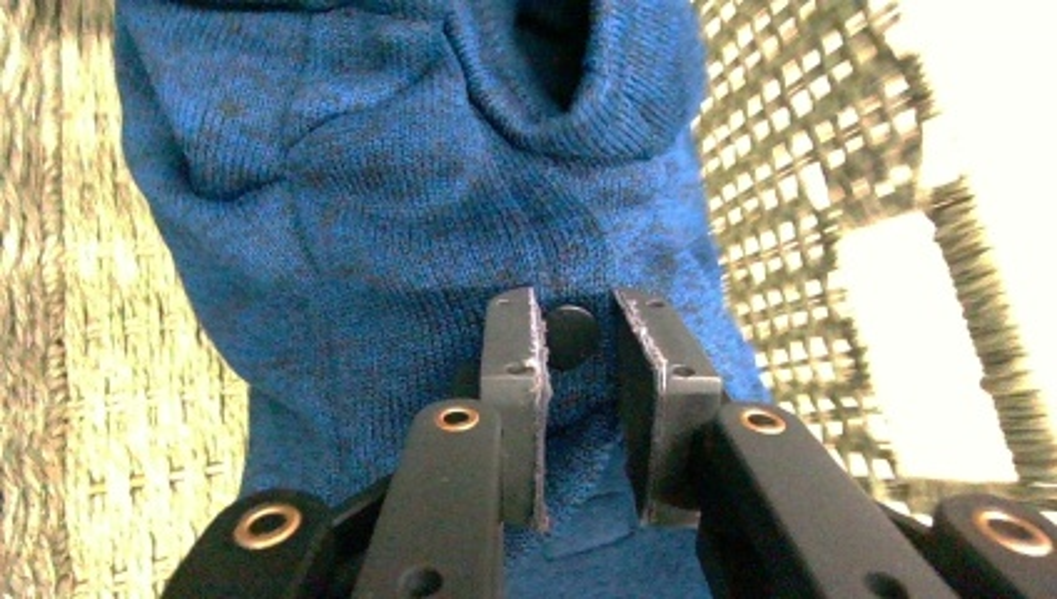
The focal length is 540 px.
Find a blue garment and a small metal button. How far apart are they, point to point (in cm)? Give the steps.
Blue garment: pixel (405, 155), depth ≈ 9.2 cm
Small metal button: pixel (574, 333), depth ≈ 10.2 cm
Difference in the image plane ≈ 4.3 cm
Depth difference = 10.2 − 9.2 = 1.0 cm
Straight-line distance = √(difference in the image plane² + depth difference²) = √(4.3² + 1.0²) = 4.4 cm
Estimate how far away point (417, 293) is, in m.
0.09
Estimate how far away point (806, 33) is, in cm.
19.3
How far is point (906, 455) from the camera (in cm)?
17.5
